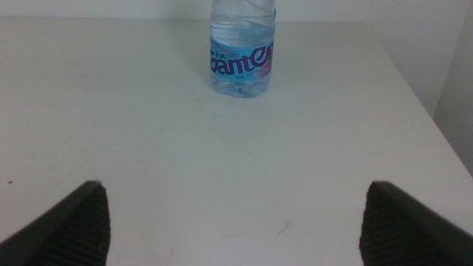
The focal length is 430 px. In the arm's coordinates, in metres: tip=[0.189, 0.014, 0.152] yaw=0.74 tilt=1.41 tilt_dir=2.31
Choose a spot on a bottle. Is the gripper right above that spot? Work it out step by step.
Bottle: pixel (243, 14)
Spot straight below the gripper: below the image
Gap right in the image: about 0.019 m
Gap up in the image: about 0.305 m
Image right, in the arm's axes = (cos(yaw), sin(yaw)) = (cos(0.74), sin(0.74)) = (0.738, 0.674)
Image up, in the arm's axes = (-sin(yaw), cos(yaw)) = (-0.674, 0.738)
Move = gap right * image right + gap up * image up = 0.019 * (0.738, 0.674) + 0.305 * (-0.674, 0.738) = (-0.192, 0.238) m
Target = tip + move = (0.189, 0.014) + (-0.192, 0.238) = (-0.003, 0.252) m
Distance to move = sqrt((-0.192)^2 + 0.238^2) = 0.306 m
Lined up (within 0.02 m)? 0.306 >= 0.02, so no
